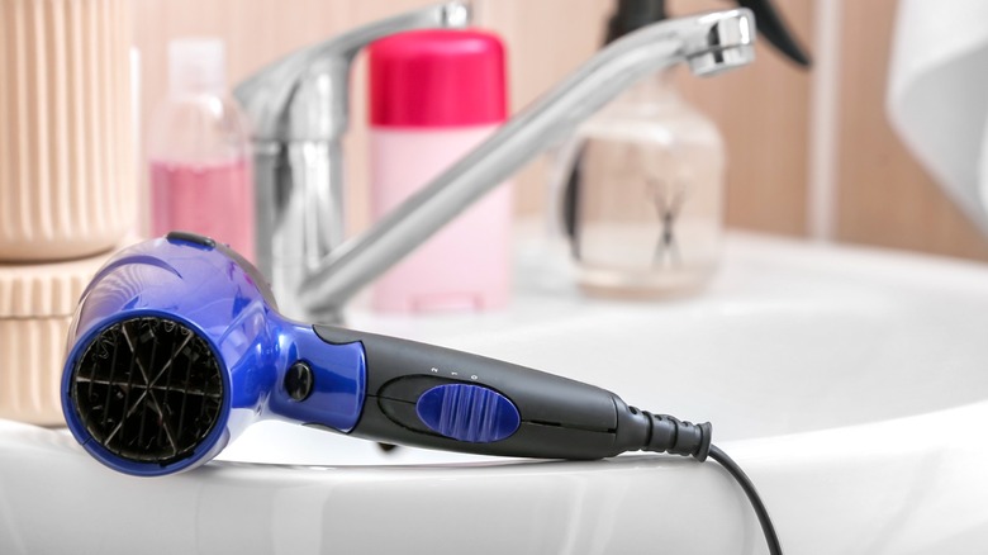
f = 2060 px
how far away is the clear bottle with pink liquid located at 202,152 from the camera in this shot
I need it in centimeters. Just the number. 93.5
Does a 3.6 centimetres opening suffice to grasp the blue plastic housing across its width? no
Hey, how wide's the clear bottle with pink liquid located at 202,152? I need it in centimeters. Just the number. 4.6
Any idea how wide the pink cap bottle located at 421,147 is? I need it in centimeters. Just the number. 6.6
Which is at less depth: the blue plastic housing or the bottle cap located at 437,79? blue plastic housing
